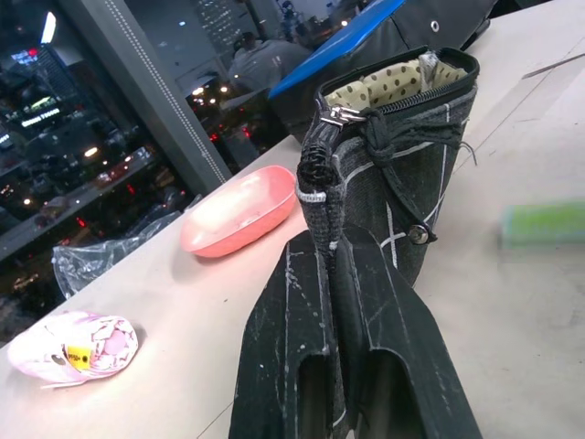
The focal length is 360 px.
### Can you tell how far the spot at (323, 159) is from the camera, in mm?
80 millimeters

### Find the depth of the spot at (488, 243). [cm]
23.8 centimeters

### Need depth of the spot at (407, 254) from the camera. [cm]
17.0 centimeters

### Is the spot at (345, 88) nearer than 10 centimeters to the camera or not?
No

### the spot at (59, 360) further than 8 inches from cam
Yes

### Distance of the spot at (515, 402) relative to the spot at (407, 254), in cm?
7.7 centimeters

